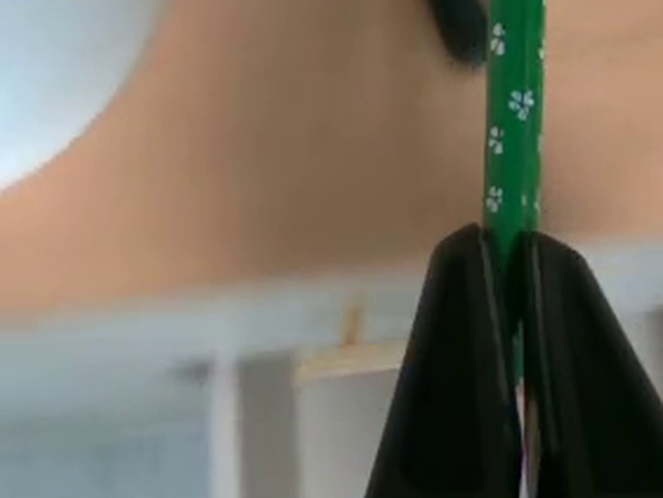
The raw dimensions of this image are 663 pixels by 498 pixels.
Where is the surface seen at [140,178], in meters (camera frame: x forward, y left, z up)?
(0.281, 0.064, 0.024)

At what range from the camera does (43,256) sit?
0.927ft

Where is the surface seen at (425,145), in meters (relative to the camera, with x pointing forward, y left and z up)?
(0.259, -0.032, 0.035)

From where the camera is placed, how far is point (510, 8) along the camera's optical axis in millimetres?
141

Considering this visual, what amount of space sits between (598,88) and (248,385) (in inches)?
14.18

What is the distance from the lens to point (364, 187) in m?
0.260

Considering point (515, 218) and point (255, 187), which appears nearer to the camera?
point (515, 218)

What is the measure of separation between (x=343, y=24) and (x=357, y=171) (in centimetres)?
5.6

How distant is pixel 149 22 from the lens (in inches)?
11.47

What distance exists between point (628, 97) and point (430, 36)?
7.1 cm

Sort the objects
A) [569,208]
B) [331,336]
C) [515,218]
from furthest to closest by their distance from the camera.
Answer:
[331,336] → [569,208] → [515,218]

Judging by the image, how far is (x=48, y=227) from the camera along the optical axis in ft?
0.935

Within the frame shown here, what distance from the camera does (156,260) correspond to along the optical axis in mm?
271

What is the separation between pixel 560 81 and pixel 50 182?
179mm

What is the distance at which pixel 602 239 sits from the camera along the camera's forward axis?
0.774ft

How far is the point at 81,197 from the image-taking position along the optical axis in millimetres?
285

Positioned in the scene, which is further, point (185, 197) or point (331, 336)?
point (331, 336)

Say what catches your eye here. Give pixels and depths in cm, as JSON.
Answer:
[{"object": "pale chopstick", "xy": [510, 55], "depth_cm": 14.0}]
